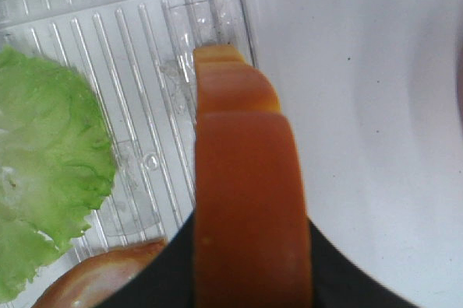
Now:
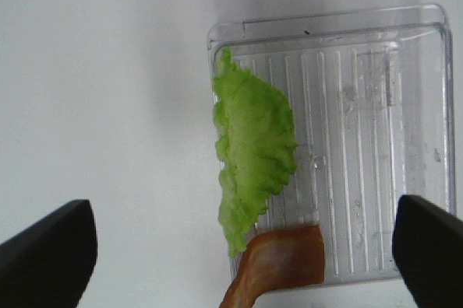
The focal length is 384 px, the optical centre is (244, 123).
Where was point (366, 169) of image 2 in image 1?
hidden
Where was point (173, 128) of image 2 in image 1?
out of view
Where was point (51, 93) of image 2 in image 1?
out of view
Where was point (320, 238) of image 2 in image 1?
hidden
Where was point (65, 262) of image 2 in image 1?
on the gripper
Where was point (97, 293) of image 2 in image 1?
out of view
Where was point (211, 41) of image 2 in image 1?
out of view
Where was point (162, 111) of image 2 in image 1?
out of view
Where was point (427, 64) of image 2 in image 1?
[274, 8]
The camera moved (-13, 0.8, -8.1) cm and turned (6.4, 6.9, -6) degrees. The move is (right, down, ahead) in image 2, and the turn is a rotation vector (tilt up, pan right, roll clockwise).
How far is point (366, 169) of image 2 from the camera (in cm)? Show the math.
Same point in image 1: hidden, so can't triangulate
Depth ≈ 27.6 cm
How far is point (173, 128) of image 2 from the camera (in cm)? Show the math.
Same point in image 1: out of view, so can't triangulate
Depth ≈ 26.7 cm
